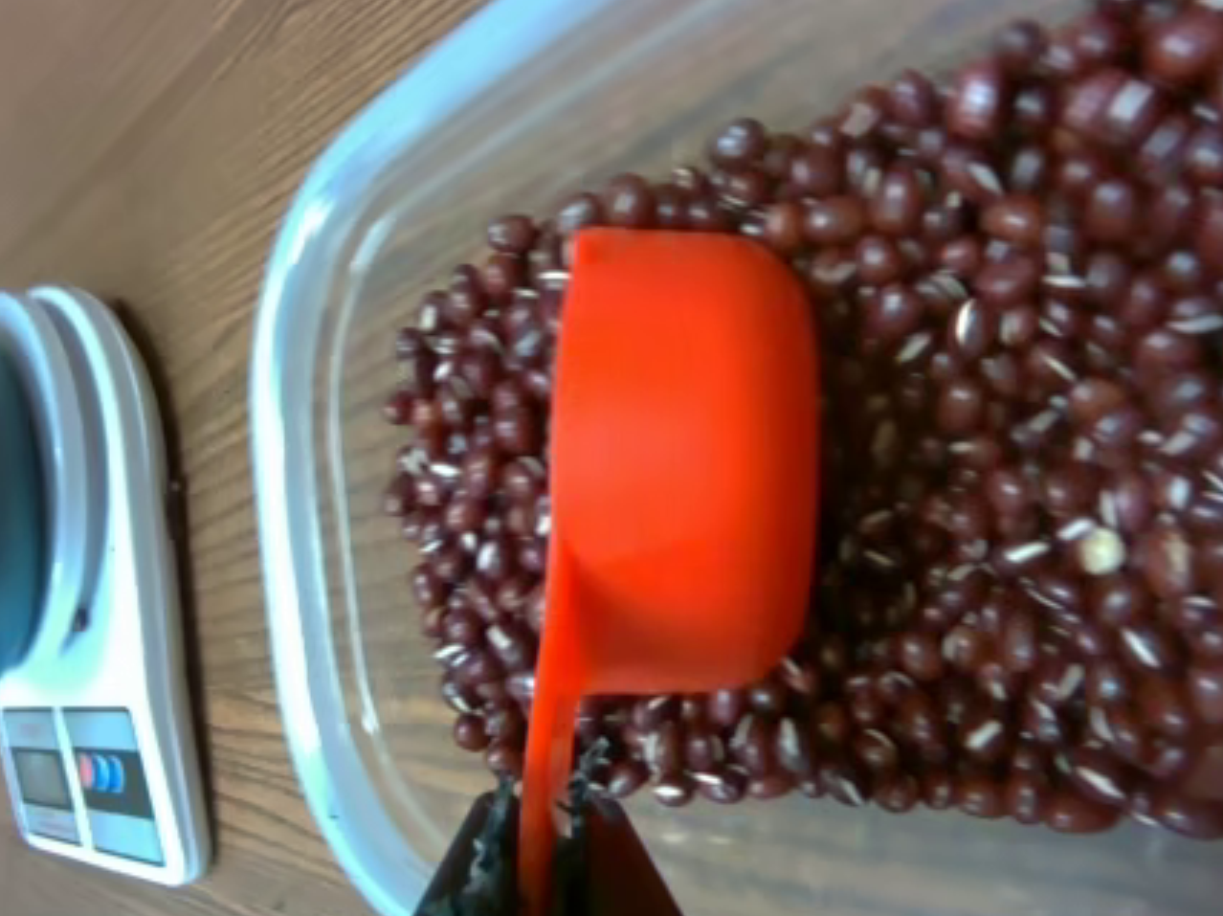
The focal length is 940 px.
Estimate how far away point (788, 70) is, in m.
0.111
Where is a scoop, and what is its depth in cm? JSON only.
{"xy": [684, 466], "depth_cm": 9.8}
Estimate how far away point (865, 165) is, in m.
0.117
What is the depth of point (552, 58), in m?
0.109
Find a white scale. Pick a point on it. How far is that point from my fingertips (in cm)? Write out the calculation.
Where the fingertips would meet: at (570, 843), depth ≈ 9.5 cm
White scale: at (93, 702), depth ≈ 33.0 cm
Forward = object depth − fingertip depth = 33.0 − 9.5 = 23.5 cm
Right of the fingertips ≈ -17.0 cm
Down from the fingertips ≈ 3.7 cm
Straight-line distance = √(forward² + right² + down²) = √(23.5² + (-17.0)² + 3.7²) = 29.2 cm
